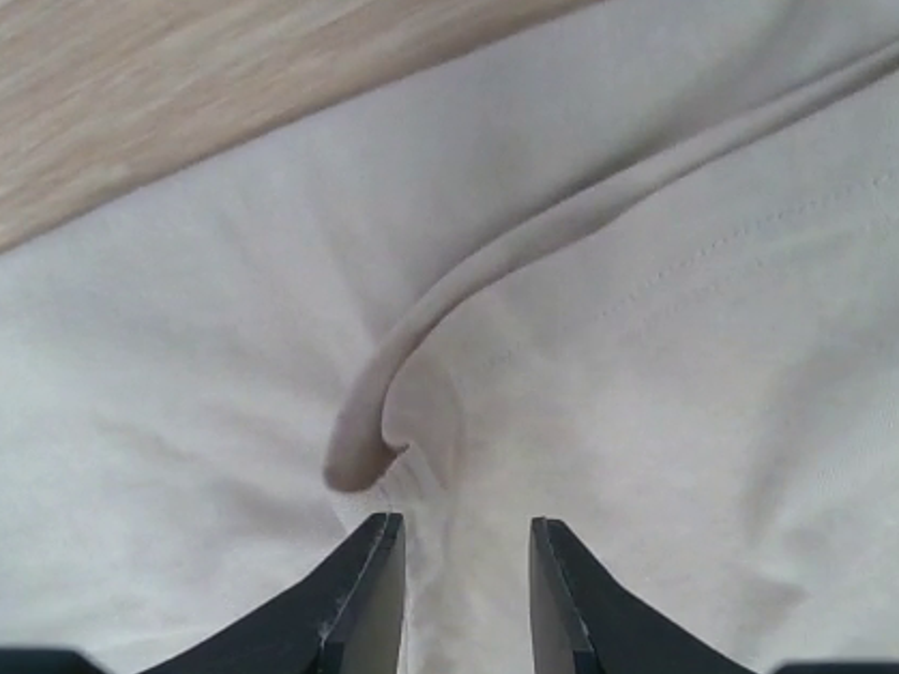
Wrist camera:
What's the sideways correction so the jaws line up with the tan cloth at column 743, row 273?

right: 56 mm

Determine the axial distance between the fingertips and the tan cloth at column 743, row 273.

52 mm

